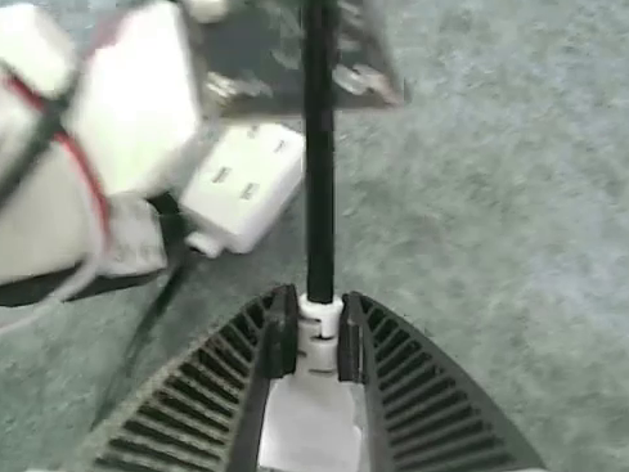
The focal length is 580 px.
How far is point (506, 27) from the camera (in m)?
0.269
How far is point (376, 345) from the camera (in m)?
0.111
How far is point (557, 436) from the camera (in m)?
0.206
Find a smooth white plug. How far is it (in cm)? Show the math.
Location: (234, 197)
Opposite edges: (198, 248), (284, 127)
Size in pixels = √((284 - 198)² + (248 - 127)²) = 148 px
Physical size ≈ 5.6 cm
Distance = focal length × physical size / size in pixels = 580 × 5.6 / 148 = 21.9 cm
